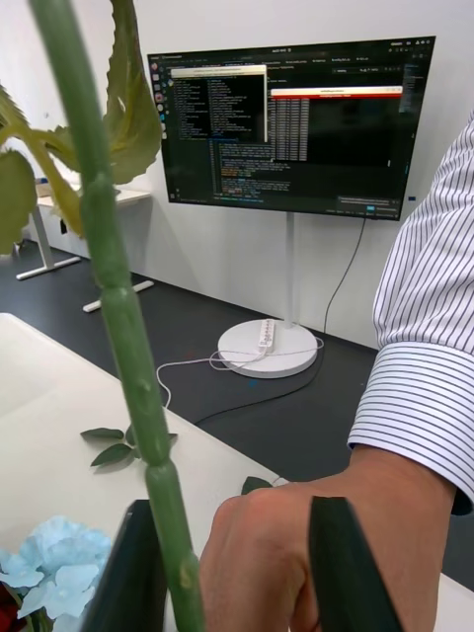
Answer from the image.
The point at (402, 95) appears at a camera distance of 137.7 centimetres.
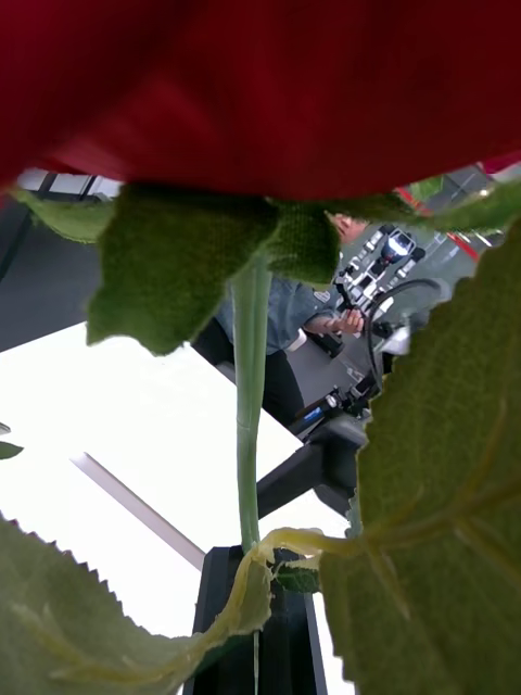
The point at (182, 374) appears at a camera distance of 82.4 centimetres.
